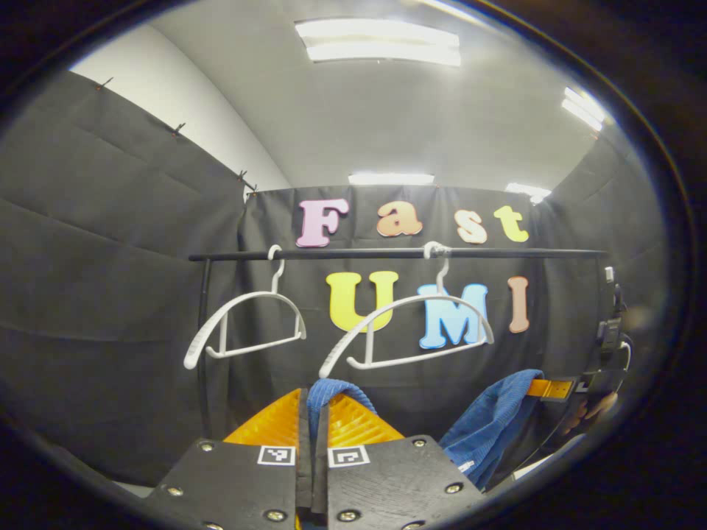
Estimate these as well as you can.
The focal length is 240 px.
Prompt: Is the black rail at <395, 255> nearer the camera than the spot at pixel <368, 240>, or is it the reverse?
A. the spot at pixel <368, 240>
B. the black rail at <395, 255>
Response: B. the black rail at <395, 255>

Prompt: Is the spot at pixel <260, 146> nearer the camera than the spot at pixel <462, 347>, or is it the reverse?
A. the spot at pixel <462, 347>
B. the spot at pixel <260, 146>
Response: A. the spot at pixel <462, 347>

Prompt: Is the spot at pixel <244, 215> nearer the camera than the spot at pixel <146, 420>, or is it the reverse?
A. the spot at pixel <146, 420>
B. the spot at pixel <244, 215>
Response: A. the spot at pixel <146, 420>

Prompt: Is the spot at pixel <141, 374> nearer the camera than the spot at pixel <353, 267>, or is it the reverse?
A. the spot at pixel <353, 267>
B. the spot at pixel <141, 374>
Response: B. the spot at pixel <141, 374>

